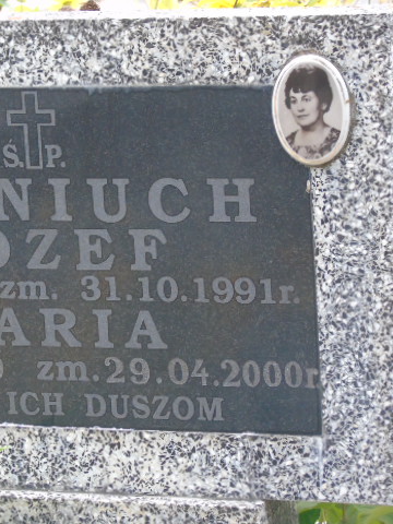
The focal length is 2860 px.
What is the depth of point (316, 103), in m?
2.915
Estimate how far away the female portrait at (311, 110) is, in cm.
292.1
